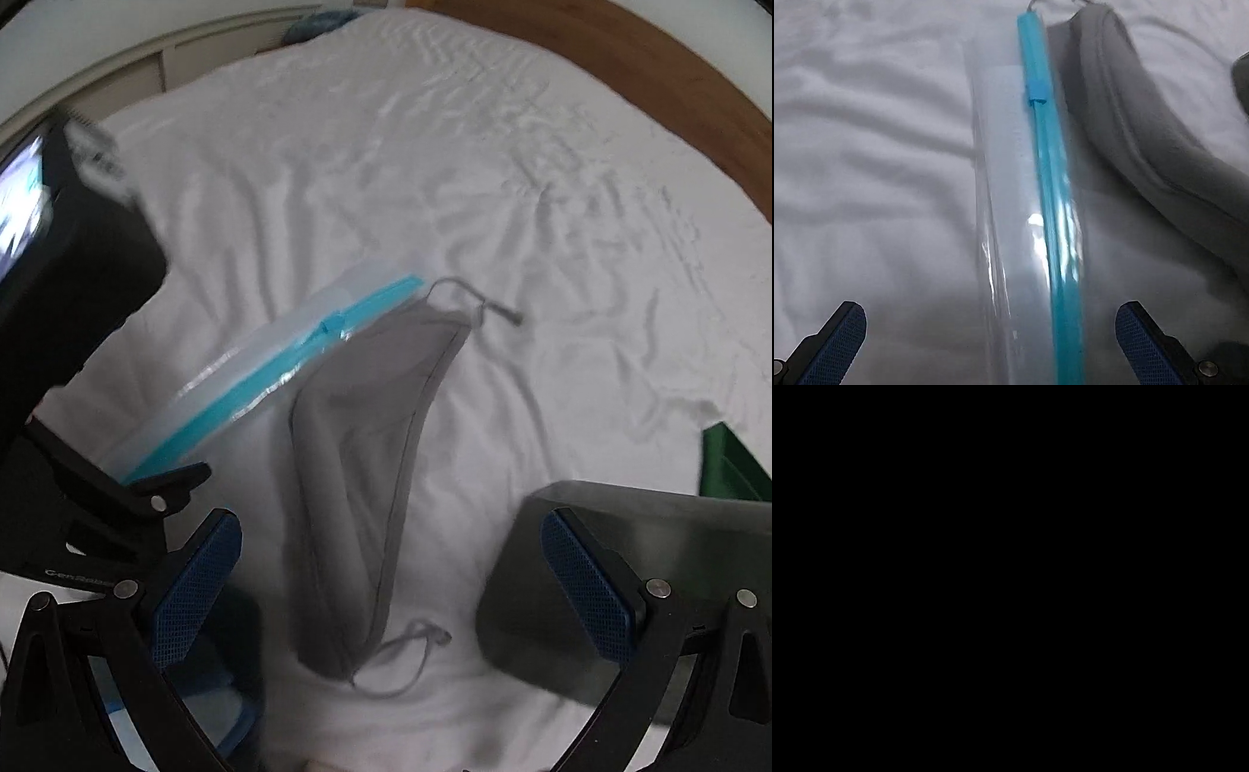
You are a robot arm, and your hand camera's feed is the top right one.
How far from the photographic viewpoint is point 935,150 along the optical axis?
154 mm

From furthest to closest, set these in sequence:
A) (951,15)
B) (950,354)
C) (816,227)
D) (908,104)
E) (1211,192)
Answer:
(951,15), (908,104), (816,227), (950,354), (1211,192)

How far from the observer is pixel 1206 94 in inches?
6.37

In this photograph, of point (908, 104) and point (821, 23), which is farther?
point (821, 23)

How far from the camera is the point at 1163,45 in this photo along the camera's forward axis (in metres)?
0.173

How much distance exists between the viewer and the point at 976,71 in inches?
6.66

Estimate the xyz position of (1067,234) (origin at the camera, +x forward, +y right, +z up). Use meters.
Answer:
(0.129, 0.025, -0.018)

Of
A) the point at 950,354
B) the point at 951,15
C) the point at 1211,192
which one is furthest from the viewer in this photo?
the point at 951,15

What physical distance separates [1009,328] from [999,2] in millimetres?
216

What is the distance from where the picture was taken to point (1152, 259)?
0.132 metres

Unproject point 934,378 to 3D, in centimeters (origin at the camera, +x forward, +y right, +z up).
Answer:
(11.7, -3.6, -8.8)

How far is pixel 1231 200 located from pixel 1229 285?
0.201ft

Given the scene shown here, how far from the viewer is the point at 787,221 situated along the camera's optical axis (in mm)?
143

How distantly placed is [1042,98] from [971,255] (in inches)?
3.44

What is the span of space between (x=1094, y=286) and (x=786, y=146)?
8.32 inches

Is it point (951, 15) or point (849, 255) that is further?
point (951, 15)

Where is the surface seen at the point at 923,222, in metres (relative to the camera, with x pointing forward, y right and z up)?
(0.142, -0.044, -0.015)

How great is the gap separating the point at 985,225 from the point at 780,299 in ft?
0.439

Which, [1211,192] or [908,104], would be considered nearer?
[1211,192]

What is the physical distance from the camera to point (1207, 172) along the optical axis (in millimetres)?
100

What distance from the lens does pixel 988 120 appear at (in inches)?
6.20

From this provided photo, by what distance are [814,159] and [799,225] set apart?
4.2 centimetres

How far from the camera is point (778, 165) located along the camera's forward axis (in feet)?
0.510
